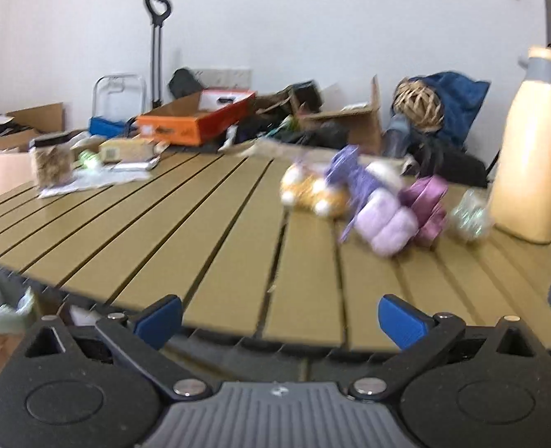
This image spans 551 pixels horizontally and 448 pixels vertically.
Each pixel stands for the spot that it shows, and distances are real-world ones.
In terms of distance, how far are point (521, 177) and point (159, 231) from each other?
1.707 ft

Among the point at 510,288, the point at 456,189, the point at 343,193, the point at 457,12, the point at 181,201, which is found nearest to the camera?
the point at 510,288

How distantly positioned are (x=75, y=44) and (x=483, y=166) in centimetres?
188.3

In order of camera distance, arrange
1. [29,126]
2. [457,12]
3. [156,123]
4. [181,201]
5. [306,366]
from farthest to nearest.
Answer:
[29,126]
[457,12]
[156,123]
[181,201]
[306,366]

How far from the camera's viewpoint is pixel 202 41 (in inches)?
44.00

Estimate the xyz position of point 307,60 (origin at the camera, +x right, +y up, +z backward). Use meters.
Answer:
(0.124, 0.655, -1.112)

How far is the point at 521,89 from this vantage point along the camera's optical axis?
35.0 cm

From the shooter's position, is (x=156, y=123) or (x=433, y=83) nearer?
(x=156, y=123)

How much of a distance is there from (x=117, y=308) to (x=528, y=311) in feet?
1.22

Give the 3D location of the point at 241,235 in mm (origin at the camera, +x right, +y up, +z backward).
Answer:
(-38, -12, -339)

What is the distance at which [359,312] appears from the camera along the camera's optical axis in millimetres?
228

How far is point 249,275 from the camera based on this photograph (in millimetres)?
270

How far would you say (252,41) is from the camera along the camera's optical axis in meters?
1.10

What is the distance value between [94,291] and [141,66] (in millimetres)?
1304

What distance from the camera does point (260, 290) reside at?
0.25 metres

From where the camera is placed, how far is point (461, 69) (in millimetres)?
1021

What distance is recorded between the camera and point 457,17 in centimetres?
93.5

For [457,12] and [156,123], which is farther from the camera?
[457,12]

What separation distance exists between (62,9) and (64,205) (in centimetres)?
154.2

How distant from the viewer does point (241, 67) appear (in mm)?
1150

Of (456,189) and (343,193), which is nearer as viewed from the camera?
(343,193)

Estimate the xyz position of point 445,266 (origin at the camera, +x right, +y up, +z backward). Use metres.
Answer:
(0.186, -0.047, -0.299)

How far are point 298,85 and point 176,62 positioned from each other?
57.3 cm
